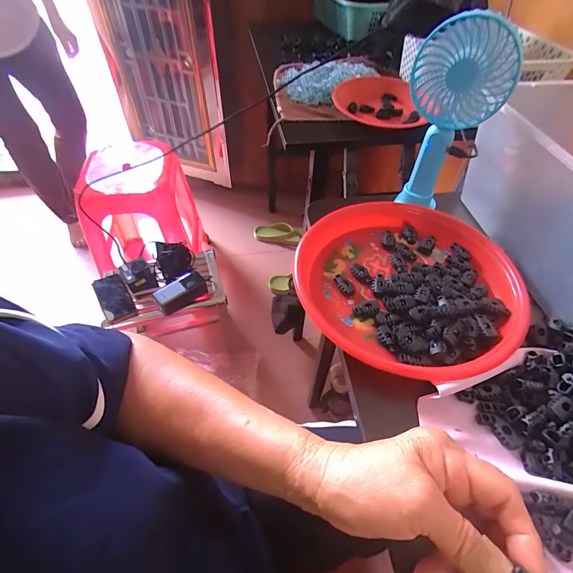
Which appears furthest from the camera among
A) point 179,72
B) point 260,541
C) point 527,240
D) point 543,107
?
point 179,72

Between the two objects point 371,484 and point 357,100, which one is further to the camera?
point 357,100

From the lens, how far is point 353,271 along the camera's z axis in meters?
0.390

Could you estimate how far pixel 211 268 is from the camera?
3.390ft

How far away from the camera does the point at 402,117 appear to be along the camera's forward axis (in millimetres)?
647

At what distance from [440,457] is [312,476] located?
0.080 meters

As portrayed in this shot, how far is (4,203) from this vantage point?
5.505 ft

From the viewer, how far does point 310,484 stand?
0.736 ft

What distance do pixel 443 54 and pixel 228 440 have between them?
16.29 inches

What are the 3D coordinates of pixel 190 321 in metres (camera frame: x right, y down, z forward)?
(-0.323, 0.118, 1.149)

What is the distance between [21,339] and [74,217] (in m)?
1.553

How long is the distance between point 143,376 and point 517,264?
0.422 meters

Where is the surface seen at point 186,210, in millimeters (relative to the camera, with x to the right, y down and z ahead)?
(-421, -317, 1439)

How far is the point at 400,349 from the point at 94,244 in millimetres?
1093

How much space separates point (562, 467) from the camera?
0.868 feet

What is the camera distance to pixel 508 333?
328 millimetres

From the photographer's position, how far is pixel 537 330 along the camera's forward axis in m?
0.336

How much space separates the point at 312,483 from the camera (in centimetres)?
22.3

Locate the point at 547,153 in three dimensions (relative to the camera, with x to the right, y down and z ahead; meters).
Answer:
(0.247, -0.126, 0.325)

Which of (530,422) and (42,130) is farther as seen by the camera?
(42,130)

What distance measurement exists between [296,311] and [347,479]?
0.756m

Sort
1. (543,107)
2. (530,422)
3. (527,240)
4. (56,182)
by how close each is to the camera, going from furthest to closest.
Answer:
(56,182) → (543,107) → (527,240) → (530,422)
